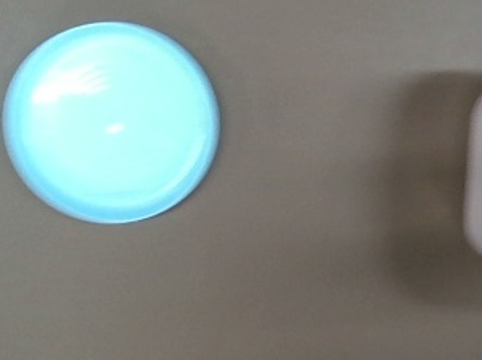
**Check whether the blue plate seen at 110,110 measures more than 100 mm from side to side.**
Yep

